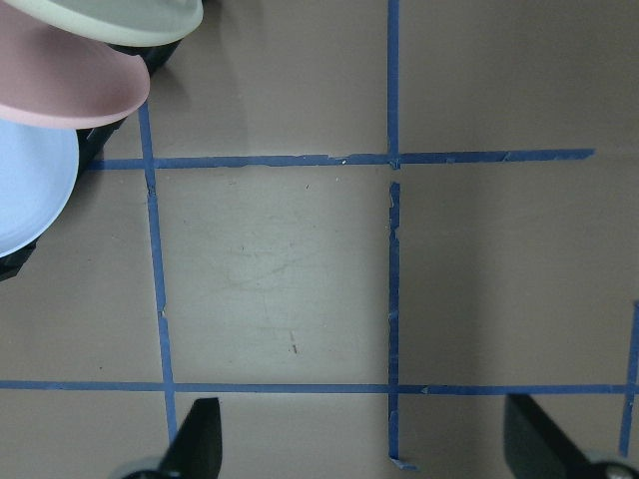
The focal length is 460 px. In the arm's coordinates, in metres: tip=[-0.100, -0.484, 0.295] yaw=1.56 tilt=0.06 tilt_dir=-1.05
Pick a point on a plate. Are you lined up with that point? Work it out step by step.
Plate: pixel (38, 157)
Spot straight below the gripper: (352, 254)
Gap right in the image ≈ -0.293 m
Gap up in the image ≈ 0.104 m
Image right, in the arm's axes = (cos(yaw), sin(yaw)) = (cos(1.56), sin(1.56)) = (0.011, 1.000)
Image up, in the arm's axes = (-sin(yaw), cos(yaw)) = (-1.000, 0.011)
Move = gap right × image right + gap up × image up = -0.293 × (0.011, 1.000) + 0.104 × (-1.000, 0.011) = (-0.107, -0.292) m
Goal = tip + move = (-0.100, -0.484) + (-0.107, -0.292) = (-0.207, -0.776) m
Distance to move = √((-0.107)² + (-0.292)²) = 0.311 m
Lined up (within 0.02 m)? 0.311 ≥ 0.02, so no
